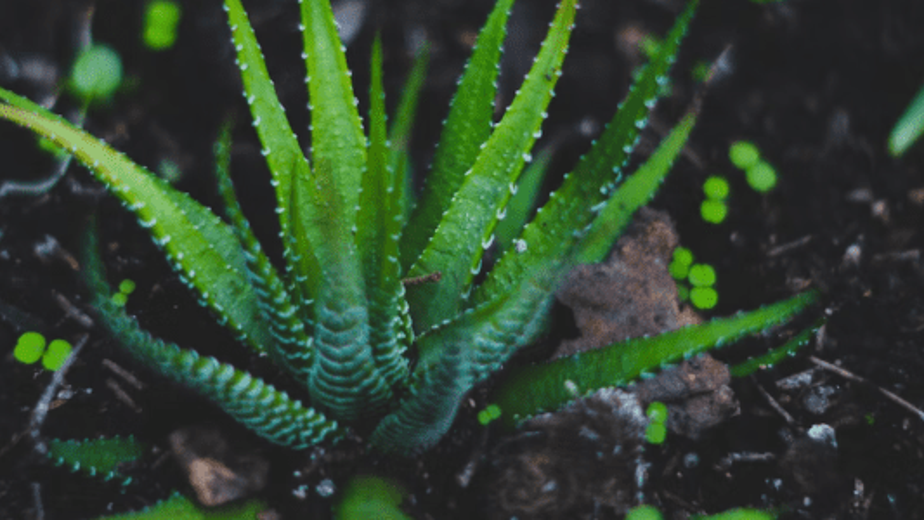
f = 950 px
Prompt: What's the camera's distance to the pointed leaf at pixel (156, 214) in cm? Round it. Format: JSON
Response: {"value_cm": 11}

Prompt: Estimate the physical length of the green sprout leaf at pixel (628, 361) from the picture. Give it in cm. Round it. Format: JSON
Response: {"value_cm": 4}

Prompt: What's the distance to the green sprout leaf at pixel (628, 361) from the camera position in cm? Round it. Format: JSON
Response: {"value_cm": 11}

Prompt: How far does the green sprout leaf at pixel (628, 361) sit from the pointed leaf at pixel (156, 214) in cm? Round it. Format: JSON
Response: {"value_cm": 6}

